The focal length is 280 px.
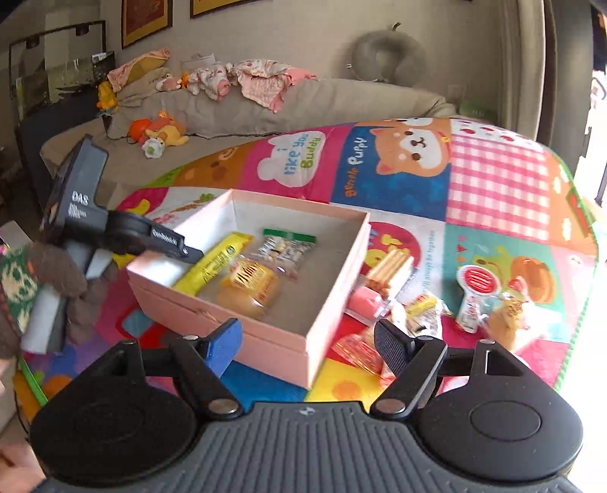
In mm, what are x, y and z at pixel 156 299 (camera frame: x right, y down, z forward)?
(-143, 41, 240)

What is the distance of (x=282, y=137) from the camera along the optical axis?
0.566m

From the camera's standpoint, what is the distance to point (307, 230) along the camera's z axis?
0.365 metres

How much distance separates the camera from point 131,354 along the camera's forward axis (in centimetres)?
7.2

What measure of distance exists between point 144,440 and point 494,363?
0.099m

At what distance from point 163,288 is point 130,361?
0.564ft

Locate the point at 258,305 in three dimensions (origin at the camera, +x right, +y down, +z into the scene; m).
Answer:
(-0.048, 0.048, 0.270)

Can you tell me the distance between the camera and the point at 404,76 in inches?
37.18

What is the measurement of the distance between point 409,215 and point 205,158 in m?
0.478

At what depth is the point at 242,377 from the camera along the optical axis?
22.9 centimetres

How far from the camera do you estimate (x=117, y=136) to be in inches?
63.27

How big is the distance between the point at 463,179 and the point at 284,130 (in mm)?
954

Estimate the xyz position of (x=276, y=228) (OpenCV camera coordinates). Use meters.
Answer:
(-0.043, -0.038, 0.383)

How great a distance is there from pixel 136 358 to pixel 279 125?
1269mm

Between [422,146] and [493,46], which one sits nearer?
[422,146]

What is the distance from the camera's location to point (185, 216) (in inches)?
18.05

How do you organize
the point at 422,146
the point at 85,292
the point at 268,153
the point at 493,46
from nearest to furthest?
the point at 85,292 < the point at 422,146 < the point at 268,153 < the point at 493,46

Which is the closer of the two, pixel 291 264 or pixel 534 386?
pixel 534 386

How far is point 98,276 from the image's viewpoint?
21.0cm

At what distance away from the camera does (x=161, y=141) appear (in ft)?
3.627

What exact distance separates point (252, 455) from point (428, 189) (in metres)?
0.467

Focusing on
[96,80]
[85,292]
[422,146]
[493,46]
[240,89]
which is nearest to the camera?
[85,292]

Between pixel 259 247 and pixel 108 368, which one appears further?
pixel 259 247
